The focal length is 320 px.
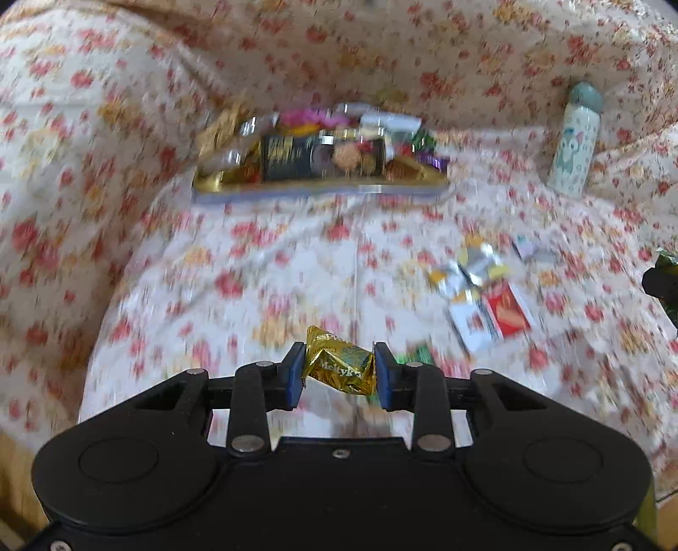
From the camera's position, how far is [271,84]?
16.02 inches

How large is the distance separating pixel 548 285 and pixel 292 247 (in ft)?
0.888

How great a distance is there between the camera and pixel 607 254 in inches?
12.48

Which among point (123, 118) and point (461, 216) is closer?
point (123, 118)

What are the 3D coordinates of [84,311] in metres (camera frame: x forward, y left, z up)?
(0.237, 0.258, -0.036)

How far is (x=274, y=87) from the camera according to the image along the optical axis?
412 mm

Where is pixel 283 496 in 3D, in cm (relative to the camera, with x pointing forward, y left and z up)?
(4.6, 1.0, -3.9)

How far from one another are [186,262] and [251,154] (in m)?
0.143

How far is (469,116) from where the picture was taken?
1.453ft

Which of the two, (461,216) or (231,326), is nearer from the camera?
(231,326)

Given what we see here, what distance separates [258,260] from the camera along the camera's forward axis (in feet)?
0.947

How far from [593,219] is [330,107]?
1.470 ft

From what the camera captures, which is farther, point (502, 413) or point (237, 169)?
point (237, 169)

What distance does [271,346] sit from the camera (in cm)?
23.5

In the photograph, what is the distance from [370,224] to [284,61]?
11.05 inches

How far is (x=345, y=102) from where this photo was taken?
0.441 metres

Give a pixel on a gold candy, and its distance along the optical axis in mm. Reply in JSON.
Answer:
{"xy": [341, 363], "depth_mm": 139}

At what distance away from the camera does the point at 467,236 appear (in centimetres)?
32.6
